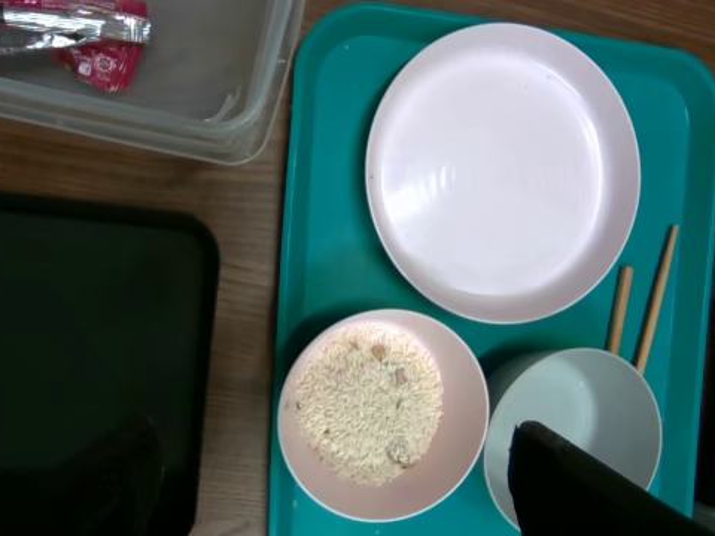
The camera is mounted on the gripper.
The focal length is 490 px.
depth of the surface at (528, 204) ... 0.326 metres.
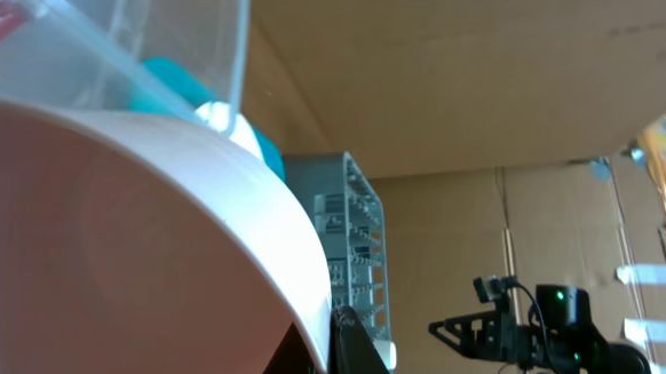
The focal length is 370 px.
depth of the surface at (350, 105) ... 0.780 metres.
